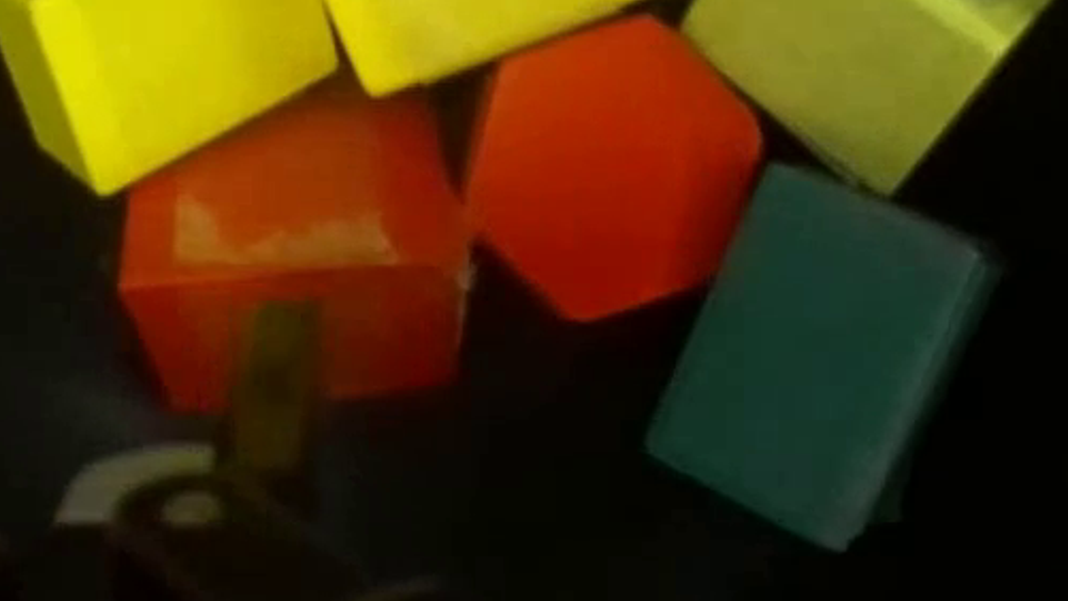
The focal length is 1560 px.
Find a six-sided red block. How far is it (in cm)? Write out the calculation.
Pixel: (615, 171)
Edge pixels: (470, 216), (757, 121)
Span in pixels = √((757 - 470)² + (216 - 121)²) = 302 px
Physical span ≈ 3.8 cm
Depth = focal length · physical span / span in pixels = 1560 · 3.8 / 302 = 19.6 cm
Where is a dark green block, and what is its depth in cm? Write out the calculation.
Pixel: (823, 356)
Edge pixels: (741, 507), (892, 204)
Span in pixels = √((892 - 741)² + (507 - 204)²) = 339 px
Physical span ≈ 4.3 cm
Depth = focal length · physical span / span in pixels = 1560 · 4.3 / 339 = 19.8 cm
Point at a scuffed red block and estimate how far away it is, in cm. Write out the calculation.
Pixel: (303, 201)
Edge pixels: (117, 260), (465, 228)
Span in pixels = √((465 - 117)² + (260 - 228)²) = 349 px
Physical span ≈ 4.2 cm
Depth = focal length · physical span / span in pixels = 1560 · 4.2 / 349 = 18.8 cm
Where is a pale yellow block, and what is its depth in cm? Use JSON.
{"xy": [868, 15], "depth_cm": 18.7}
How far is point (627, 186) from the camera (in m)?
0.20
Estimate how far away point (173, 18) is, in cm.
18.3
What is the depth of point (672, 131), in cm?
19.6
